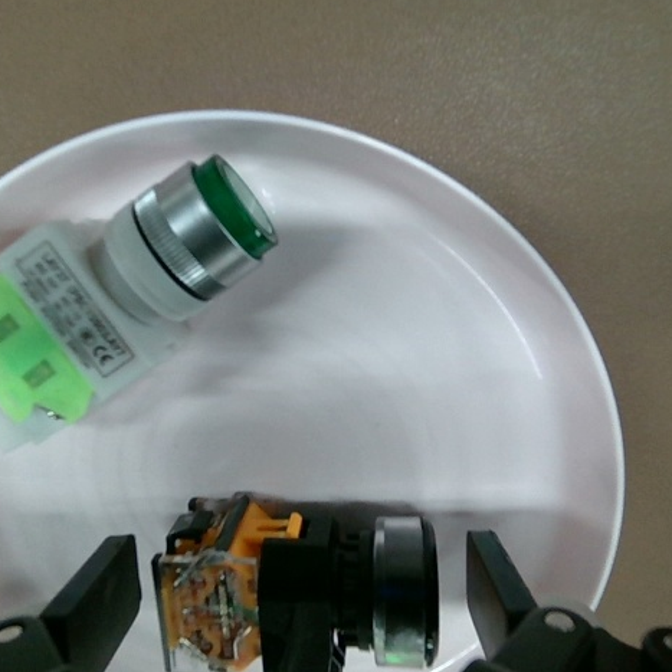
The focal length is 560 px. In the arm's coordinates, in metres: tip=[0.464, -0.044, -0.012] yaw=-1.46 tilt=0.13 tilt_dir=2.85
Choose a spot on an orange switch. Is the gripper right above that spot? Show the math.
Orange switch: pixel (294, 589)
Spot straight below the gripper: (301, 543)
Offset right in the image ≈ 0.002 m
Offset up in the image ≈ 0.010 m, ignoring height (the point only appears below the landing spot because of the viewpoint)
Image right, in the arm's axes = (cos(yaw), sin(yaw)) = (cos(-1.46), sin(-1.46)) = (0.111, -0.994)
Image up, in the arm's axes = (-sin(yaw), cos(yaw)) = (0.994, 0.111)
Move = offset right · image right + offset up · image up = 0.002 · (0.111, -0.994) + 0.010 · (0.994, 0.111) = (0.010, -0.001) m
Target = tip + move = (0.464, -0.044) + (0.010, -0.001) = (0.474, -0.045) m
Length of the move = √(0.010² + (-0.001)²) = 0.010 m
Lined up (within 0.02 m)? 0.010 < 0.02, so yes
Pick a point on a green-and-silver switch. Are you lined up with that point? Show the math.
Green-and-silver switch: pixel (120, 310)
Spot straight below the gripper: (301, 543)
Offset right in the image ≈ -0.033 m
Offset up in the image ≈ 0.076 m
Image right, in the arm's axes = (cos(yaw), sin(yaw)) = (cos(-1.46), sin(-1.46)) = (0.111, -0.994)
Image up, in the arm's axes = (-sin(yaw), cos(yaw)) = (0.994, 0.111)
Move = offset right · image right + offset up · image up = -0.033 · (0.111, -0.994) + 0.076 · (0.994, 0.111) = (0.072, 0.041) m
Target = tip + move = (0.464, -0.044) + (0.072, 0.041) = (0.536, -0.003) m
Length of the move = √(0.072² + 0.041²) = 0.083 m
Lined up (within 0.02 m)? 0.083 ≥ 0.02, so no
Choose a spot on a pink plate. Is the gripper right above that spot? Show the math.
Pink plate: pixel (451, 353)
Spot straight below the gripper: (301, 543)
Offset right in the image ≈ 0.041 m
Offset up in the image ≈ 0.060 m
Image right, in the arm's axes = (cos(yaw), sin(yaw)) = (cos(-1.46), sin(-1.46)) = (0.111, -0.994)
Image up, in the arm's axes = (-sin(yaw), cos(yaw)) = (0.994, 0.111)
Move = offset right · image right + offset up · image up = 0.041 · (0.111, -0.994) + 0.060 · (0.994, 0.111) = (0.064, -0.034) m
Target = tip + move = (0.464, -0.044) + (0.064, -0.034) = (0.528, -0.078) m
Length of the move = √(0.064² + (-0.034)²) = 0.072 m
Lined up (within 0.02 m)? 0.072 ≥ 0.02, so no
